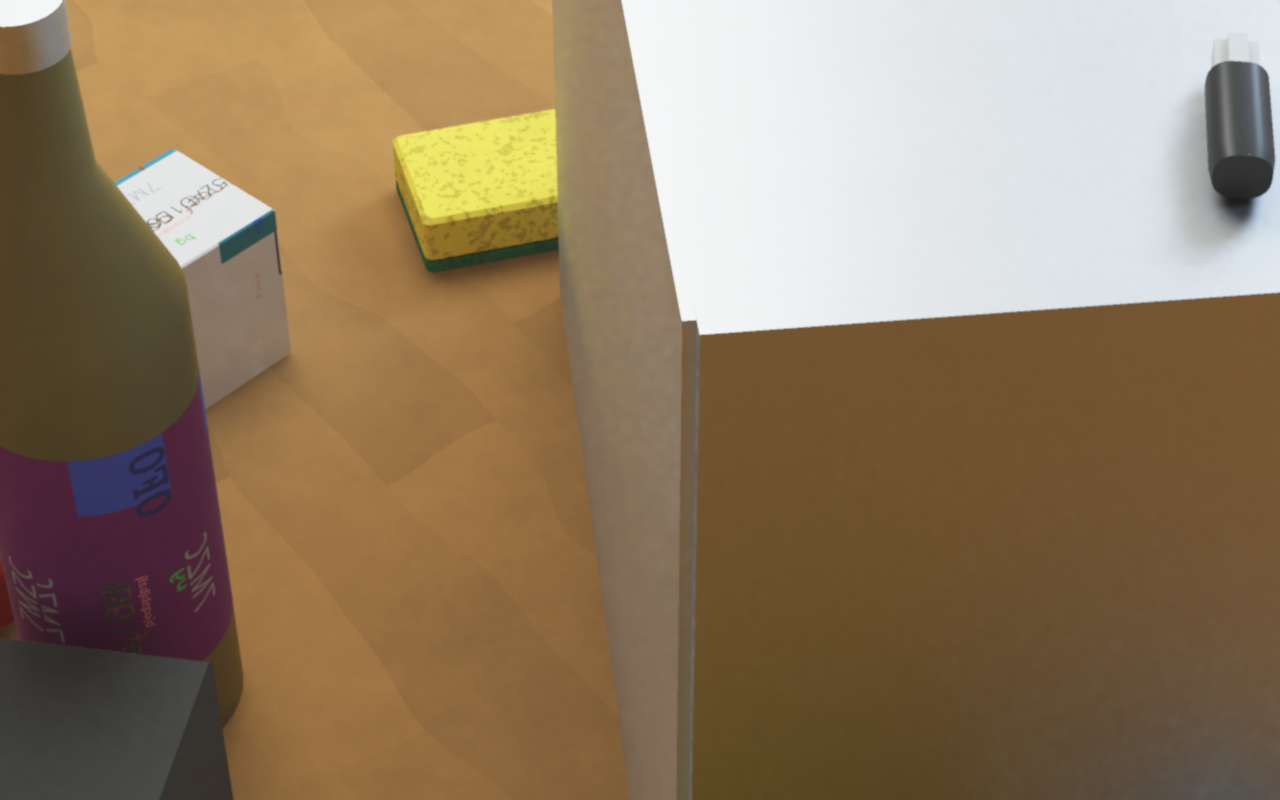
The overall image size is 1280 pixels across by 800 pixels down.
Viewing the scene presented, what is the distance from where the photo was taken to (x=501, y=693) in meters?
1.001

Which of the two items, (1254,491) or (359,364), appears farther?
(359,364)

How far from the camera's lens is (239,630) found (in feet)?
3.360

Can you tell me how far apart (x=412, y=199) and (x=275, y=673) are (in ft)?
0.841

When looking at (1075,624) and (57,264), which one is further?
(57,264)

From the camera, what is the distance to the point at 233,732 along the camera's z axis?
3.238 feet

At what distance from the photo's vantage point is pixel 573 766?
3.198 feet

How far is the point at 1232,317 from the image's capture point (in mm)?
660

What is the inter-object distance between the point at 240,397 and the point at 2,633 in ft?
0.497

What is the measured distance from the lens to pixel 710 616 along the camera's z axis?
71.0 centimetres

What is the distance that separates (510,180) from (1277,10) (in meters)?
0.493

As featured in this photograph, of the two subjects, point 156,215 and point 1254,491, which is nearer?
point 1254,491

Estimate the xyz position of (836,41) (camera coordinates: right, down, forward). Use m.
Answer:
(0.053, -0.096, 0.735)

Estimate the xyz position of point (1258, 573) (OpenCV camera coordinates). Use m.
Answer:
(0.163, 0.046, 0.722)

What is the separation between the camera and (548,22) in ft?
4.337

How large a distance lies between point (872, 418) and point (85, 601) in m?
0.353

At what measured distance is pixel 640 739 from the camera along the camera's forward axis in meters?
0.890

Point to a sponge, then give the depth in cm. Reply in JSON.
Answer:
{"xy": [480, 190], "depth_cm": 117.6}
